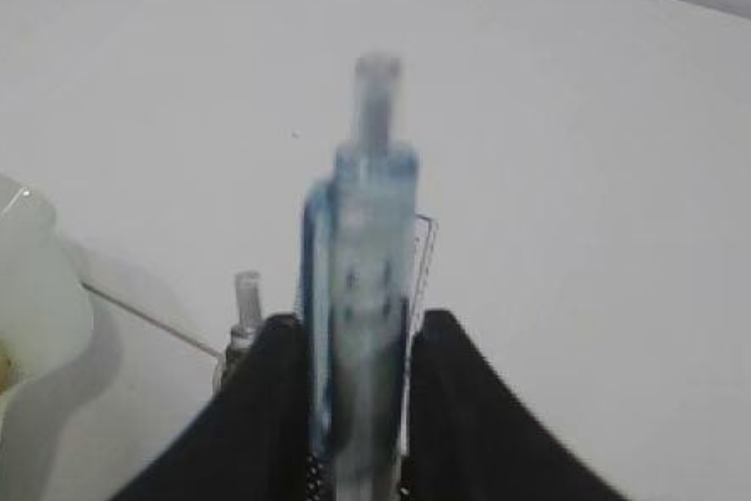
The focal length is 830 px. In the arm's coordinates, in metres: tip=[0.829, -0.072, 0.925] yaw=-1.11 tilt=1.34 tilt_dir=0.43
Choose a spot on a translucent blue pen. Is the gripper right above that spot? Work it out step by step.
Translucent blue pen: pixel (357, 214)
Where the gripper would land: (355, 335)
Offset right in the image ≈ -0.003 m
Offset up in the image ≈ -0.003 m
Image right, in the arm's axes = (cos(yaw), sin(yaw)) = (cos(-1.11), sin(-1.11)) = (0.445, -0.896)
Image up, in the arm's axes = (-sin(yaw), cos(yaw)) = (0.896, 0.445)
Move = offset right × image right + offset up × image up = -0.003 × (0.445, -0.896) + (-0.003) × (0.896, 0.445) = (-0.004, 0.001) m
Target = tip + move = (0.829, -0.072) + (-0.004, 0.001) = (0.825, -0.071) m
Distance to move = √((-0.004)² + 0.001²) = 0.004 m
Lined up (within 0.02 m)? 0.004 < 0.02, so yes
